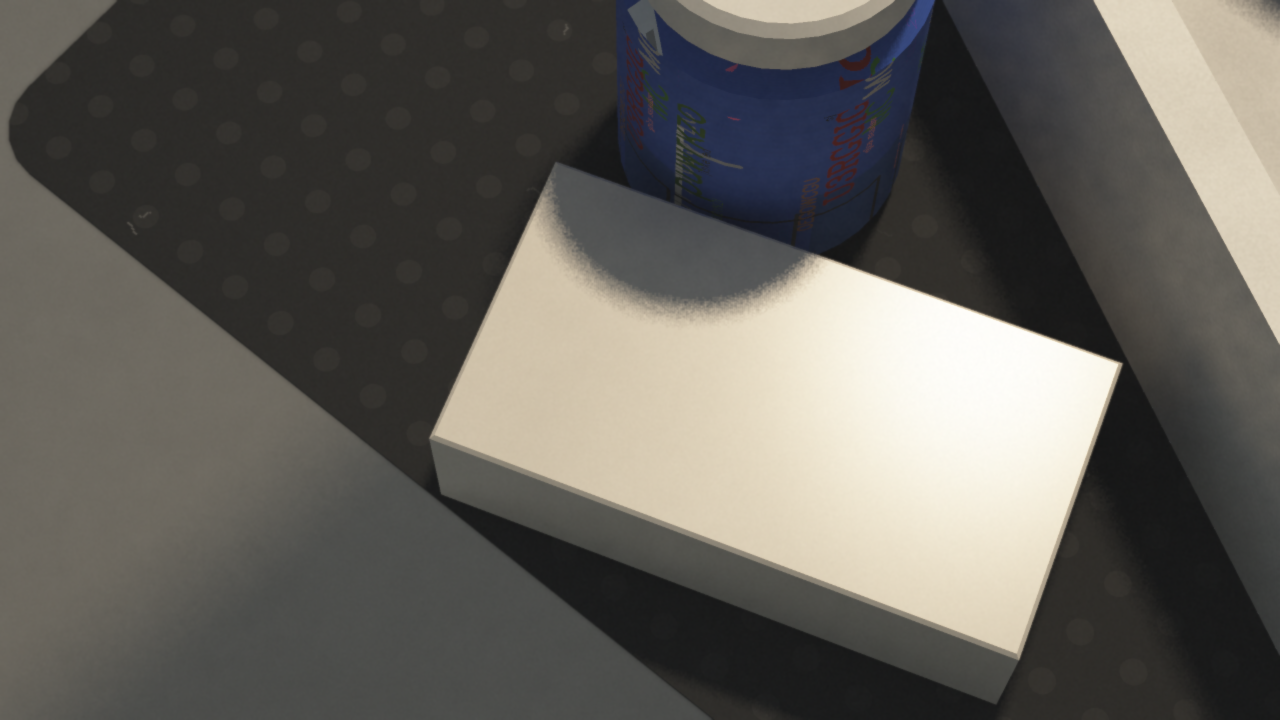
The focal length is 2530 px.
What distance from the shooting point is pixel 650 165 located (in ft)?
1.672

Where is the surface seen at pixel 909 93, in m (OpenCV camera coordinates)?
(0.052, -0.052, 0.491)

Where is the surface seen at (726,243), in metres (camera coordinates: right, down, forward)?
(0.017, -0.023, 0.498)

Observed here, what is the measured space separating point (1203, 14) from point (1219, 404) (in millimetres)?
110

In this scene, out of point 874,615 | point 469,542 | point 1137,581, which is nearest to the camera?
point 874,615

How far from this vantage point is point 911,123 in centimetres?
54.6

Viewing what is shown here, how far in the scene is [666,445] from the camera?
482 millimetres

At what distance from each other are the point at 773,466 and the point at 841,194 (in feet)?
0.198

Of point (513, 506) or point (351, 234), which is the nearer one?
point (513, 506)

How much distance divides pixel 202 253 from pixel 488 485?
87 millimetres

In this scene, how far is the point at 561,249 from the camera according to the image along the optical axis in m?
0.497

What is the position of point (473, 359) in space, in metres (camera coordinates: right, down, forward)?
(-0.032, 0.000, 0.488)

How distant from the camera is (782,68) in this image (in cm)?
45.4

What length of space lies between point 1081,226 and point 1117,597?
77mm

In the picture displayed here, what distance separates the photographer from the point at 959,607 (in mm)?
470

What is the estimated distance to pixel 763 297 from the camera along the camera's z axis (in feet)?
1.619

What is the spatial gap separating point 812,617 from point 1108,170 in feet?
0.344

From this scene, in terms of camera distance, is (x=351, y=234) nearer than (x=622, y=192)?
No

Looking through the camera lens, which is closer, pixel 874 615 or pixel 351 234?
pixel 874 615

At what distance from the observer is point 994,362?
0.488 meters

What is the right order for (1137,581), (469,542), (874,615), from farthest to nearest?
(469,542)
(1137,581)
(874,615)

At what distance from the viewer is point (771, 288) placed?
494mm

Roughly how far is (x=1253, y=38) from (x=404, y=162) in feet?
0.611
